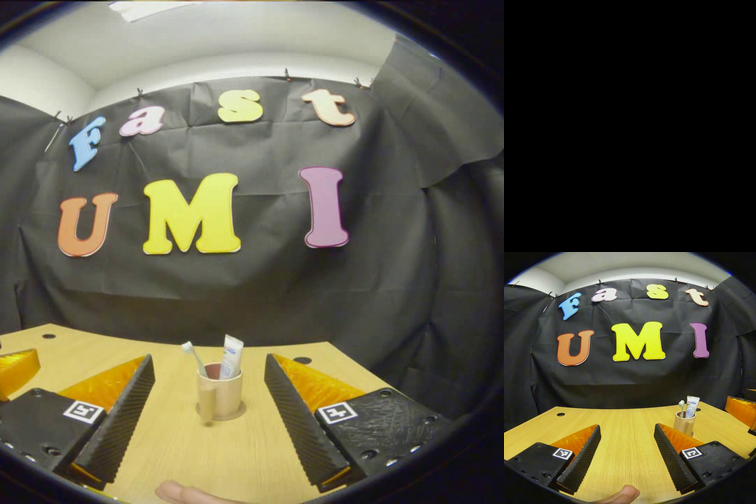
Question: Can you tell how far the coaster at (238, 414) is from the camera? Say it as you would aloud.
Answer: thirty centimetres

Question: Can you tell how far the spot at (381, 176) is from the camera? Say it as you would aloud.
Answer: sixty-eight centimetres

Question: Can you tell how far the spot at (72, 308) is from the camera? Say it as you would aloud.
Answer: sixty-eight centimetres

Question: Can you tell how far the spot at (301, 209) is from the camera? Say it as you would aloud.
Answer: seventy-one centimetres

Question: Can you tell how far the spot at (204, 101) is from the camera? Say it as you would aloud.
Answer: eighty-two centimetres

